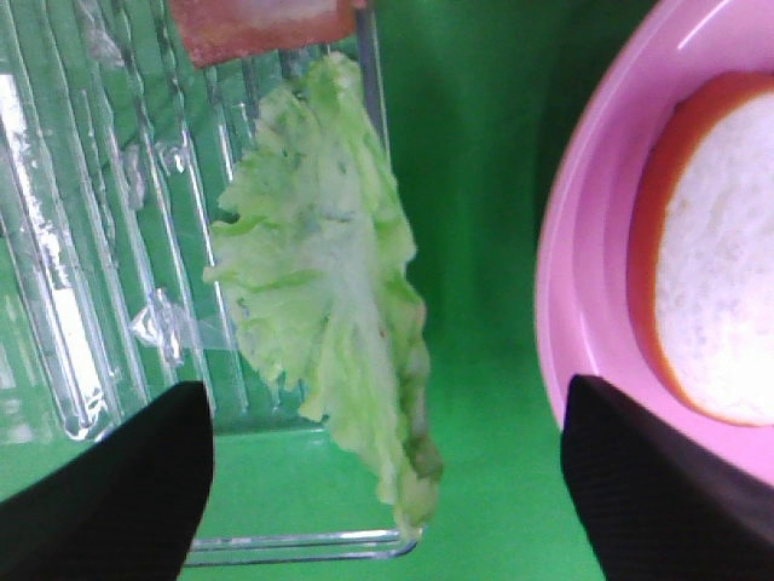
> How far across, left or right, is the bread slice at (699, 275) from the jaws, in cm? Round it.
right: 8 cm
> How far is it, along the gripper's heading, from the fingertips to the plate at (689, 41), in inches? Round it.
approx. 2 in
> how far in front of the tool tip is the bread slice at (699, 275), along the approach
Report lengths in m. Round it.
approx. 0.04 m
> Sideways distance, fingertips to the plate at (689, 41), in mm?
right: 73 mm
